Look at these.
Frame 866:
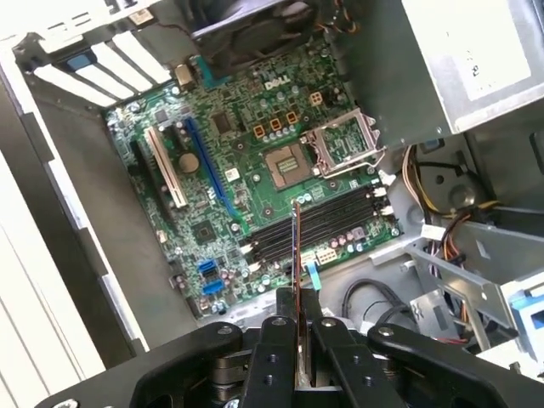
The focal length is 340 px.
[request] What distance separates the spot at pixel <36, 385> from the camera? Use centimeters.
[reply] approximately 39.2 cm
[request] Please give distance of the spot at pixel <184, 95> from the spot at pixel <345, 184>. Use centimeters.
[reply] approximately 19.3 cm
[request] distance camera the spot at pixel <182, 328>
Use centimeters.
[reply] approximately 32.9 cm
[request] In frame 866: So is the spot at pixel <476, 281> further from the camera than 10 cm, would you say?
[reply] yep
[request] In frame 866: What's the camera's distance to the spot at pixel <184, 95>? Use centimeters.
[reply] approximately 35.0 cm
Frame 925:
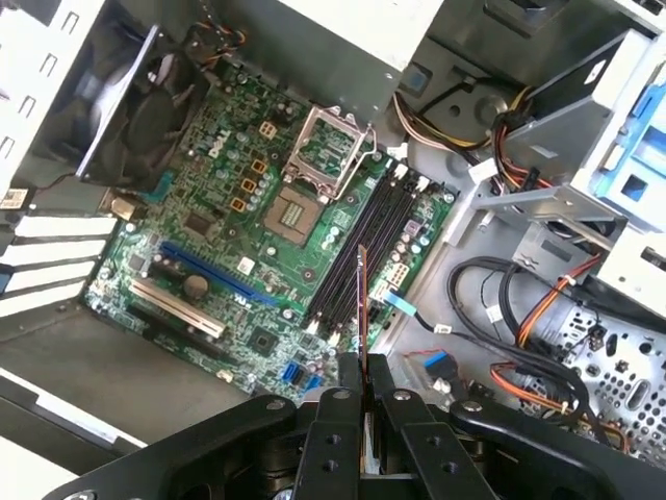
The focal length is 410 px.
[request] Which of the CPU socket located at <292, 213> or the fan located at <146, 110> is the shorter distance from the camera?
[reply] the fan
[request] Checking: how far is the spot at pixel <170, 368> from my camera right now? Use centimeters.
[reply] approximately 34.6 cm
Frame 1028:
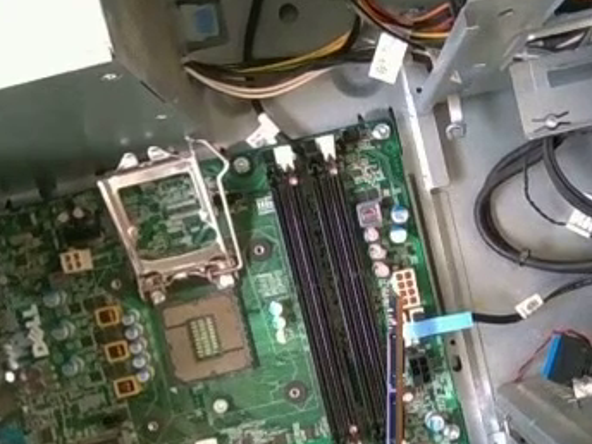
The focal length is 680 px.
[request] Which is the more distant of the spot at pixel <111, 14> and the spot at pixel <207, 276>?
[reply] the spot at pixel <207, 276>
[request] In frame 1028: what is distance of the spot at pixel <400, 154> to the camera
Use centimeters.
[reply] approximately 34.7 cm
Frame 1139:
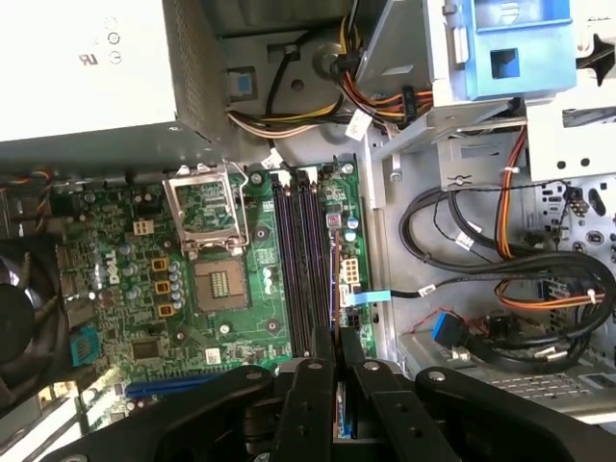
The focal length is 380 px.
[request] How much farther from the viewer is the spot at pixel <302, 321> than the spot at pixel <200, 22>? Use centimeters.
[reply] approximately 7.9 cm
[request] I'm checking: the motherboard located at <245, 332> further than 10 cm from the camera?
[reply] yep
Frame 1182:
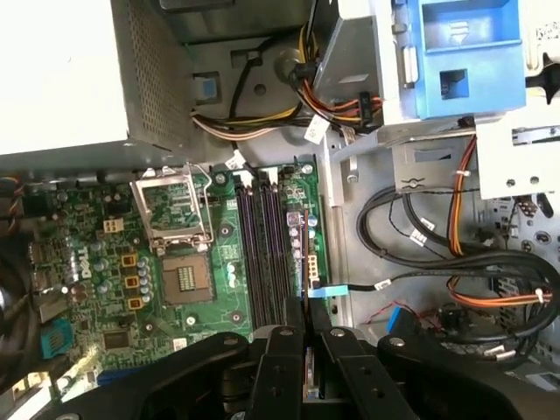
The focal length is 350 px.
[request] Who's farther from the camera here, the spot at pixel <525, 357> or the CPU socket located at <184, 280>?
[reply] the CPU socket located at <184, 280>
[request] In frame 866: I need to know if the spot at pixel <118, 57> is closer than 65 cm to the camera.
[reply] yep
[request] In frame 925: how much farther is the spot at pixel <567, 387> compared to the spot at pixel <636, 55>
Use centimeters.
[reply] approximately 10.8 cm
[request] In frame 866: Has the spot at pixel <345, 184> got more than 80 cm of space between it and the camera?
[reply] nope
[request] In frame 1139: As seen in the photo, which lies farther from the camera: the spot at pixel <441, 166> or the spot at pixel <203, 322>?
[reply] the spot at pixel <203, 322>
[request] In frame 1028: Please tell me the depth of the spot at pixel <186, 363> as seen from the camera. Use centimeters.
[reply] approximately 34.5 cm
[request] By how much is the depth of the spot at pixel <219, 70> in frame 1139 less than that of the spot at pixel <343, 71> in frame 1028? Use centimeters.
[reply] 9.3 cm
